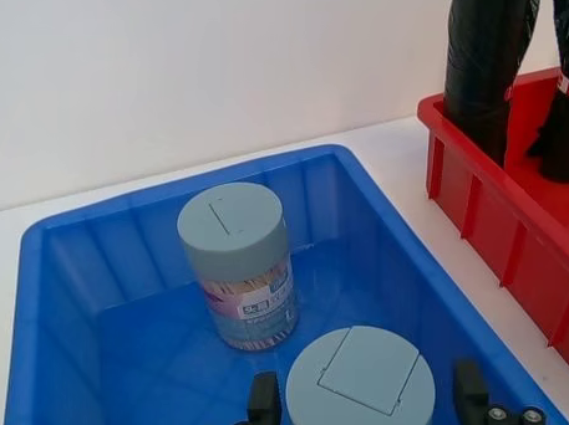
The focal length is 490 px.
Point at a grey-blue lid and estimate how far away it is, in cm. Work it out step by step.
Location: (232, 224)
Edge pixels: (183, 242), (284, 222)
Span in the image = sqrt((284 - 183)**2 + (242 - 222)**2) = 103 px
Actual span ~ 4.5 cm
Distance from the camera = focal length * actual span / span in the image = 490 * 4.5 / 103 = 21.4 cm
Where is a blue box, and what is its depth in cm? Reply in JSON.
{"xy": [123, 369], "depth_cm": 25.6}
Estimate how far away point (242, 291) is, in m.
0.225
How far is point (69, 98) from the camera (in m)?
0.338
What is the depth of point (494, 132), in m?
0.307
